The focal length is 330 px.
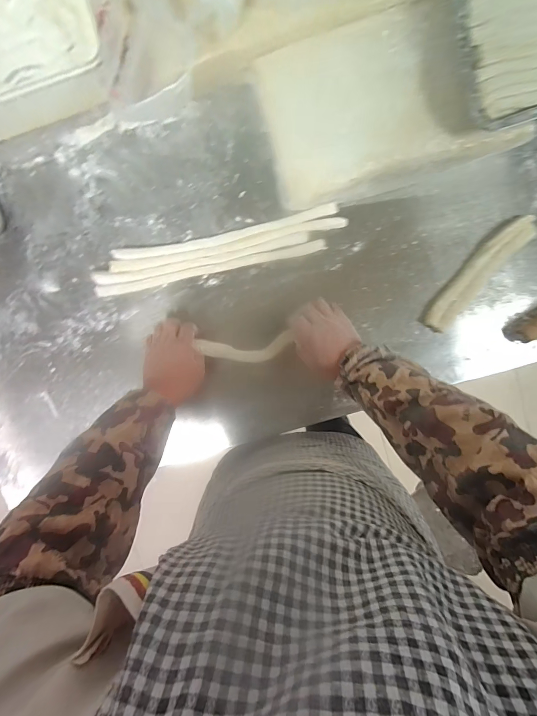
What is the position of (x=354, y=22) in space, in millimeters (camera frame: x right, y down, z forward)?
(117, -456, 449)

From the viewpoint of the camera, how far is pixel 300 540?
0.242 meters

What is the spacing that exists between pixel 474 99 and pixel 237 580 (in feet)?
2.003

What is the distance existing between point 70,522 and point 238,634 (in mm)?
221

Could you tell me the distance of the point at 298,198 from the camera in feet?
1.669

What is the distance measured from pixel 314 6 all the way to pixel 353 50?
72mm

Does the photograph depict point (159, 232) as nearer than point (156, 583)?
No

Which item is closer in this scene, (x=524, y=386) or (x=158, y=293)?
(x=158, y=293)

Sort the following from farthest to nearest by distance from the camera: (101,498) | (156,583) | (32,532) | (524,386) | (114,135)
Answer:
(524,386) > (114,135) > (101,498) > (32,532) > (156,583)

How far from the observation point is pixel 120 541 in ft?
1.188

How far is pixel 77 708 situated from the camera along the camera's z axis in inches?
6.96

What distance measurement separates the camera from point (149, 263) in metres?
0.551

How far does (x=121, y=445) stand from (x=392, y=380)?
34.1 cm

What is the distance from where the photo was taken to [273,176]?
0.537 m

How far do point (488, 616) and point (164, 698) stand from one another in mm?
196

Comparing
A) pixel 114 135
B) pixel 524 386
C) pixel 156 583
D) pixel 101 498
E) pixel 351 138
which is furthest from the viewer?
pixel 524 386

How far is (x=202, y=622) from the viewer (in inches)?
7.47

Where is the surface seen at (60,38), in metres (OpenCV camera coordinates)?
(-0.321, -0.493, 0.509)

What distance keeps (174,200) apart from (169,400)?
329 millimetres

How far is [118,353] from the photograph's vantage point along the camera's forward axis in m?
0.582

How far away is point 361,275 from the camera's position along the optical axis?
1.845 ft

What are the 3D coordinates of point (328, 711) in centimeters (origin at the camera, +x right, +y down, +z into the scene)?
(2.5, 15.1, 14.1)

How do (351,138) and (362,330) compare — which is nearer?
(351,138)
